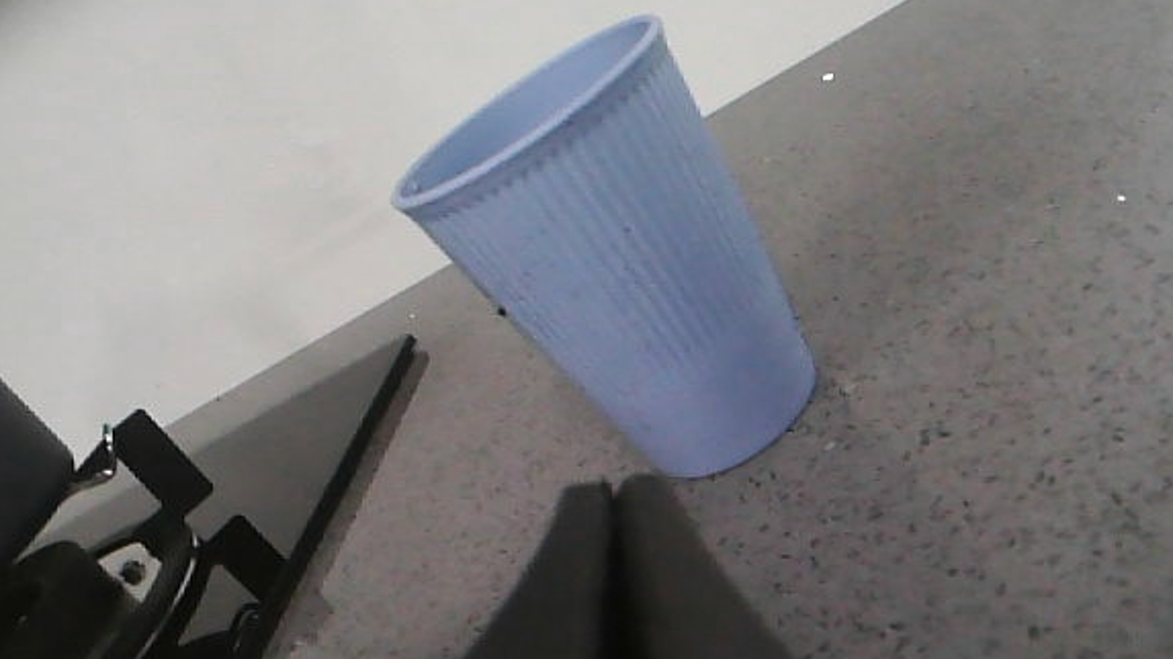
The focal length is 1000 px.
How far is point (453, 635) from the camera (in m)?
0.278
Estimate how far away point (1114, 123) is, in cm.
30.1
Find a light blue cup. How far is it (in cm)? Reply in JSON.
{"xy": [609, 250], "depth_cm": 23.0}
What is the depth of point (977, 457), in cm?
21.8
